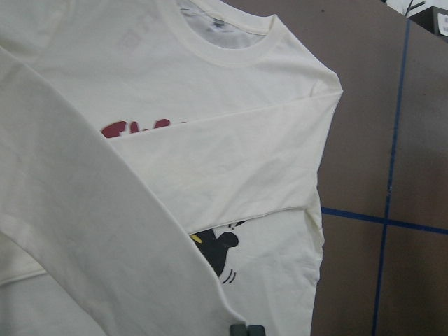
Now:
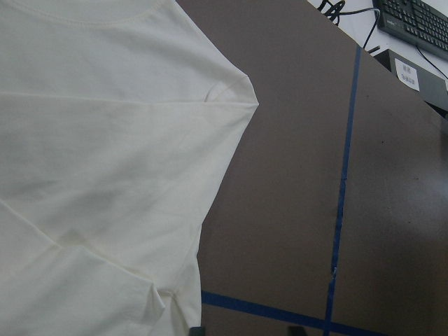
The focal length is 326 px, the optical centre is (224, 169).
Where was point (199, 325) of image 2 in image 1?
[321, 222]
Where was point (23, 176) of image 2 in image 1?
[237, 158]
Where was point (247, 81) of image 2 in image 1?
[335, 77]
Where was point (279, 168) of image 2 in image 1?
[355, 129]
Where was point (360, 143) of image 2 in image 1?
[408, 99]
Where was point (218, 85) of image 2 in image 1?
[317, 82]
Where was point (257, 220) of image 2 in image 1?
[344, 164]
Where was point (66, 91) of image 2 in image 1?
[246, 108]
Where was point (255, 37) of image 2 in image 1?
[336, 38]
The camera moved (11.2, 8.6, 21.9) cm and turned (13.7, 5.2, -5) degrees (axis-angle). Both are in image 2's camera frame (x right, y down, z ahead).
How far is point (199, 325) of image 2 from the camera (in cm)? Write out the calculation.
In image 1: (321, 222)
Lens distortion: small
Corrected for the turn = (321, 222) rotated by (-13.7, -5.2, 5) degrees = (287, 312)
Disparity in x = 287 - 199 = 88 px
Pixels from centre = 287 - 224 = 63 px
Depth = (focal length * move right - pixels from centre * move ahead) / disparity = (326 * 11.2 - 63 * 21.9) / 88 = (3651.2 - 1379.7) / 88 = 2271.5 / 88 = 25.8 cm
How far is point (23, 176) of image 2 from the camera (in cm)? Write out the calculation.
In image 1: (237, 158)
Lens distortion: small
Corrected for the turn = (237, 158) rotated by (-13.7, -5.2, 5) degrees = (205, 237)
Disparity in x = 205 - 23 = 182 px
Pixels from centre = 205 - 224 = -19 px
Depth = (focal length * move right - pixels from centre * move ahead) / disparity = (326 * 11.2 - (-19) * 21.9) / 182 = (3651.2 - (-416.1)) / 182 = 4067.3 / 182 = 22.3 cm
